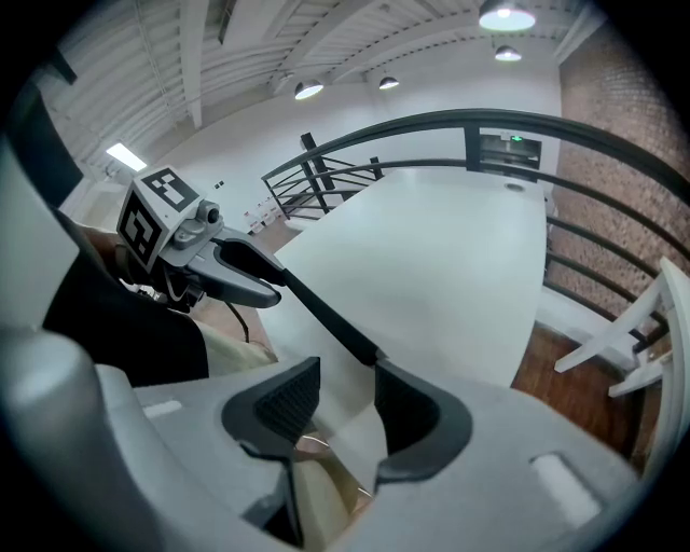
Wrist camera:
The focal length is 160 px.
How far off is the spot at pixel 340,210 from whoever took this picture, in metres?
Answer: roughly 0.535m
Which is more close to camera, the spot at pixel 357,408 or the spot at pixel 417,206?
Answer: the spot at pixel 357,408
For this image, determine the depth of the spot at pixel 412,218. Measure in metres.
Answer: roughly 0.360m
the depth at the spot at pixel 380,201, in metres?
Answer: roughly 0.482m
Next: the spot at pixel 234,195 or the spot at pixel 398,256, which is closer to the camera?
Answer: the spot at pixel 398,256
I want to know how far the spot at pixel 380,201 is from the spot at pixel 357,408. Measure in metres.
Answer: roughly 0.517m
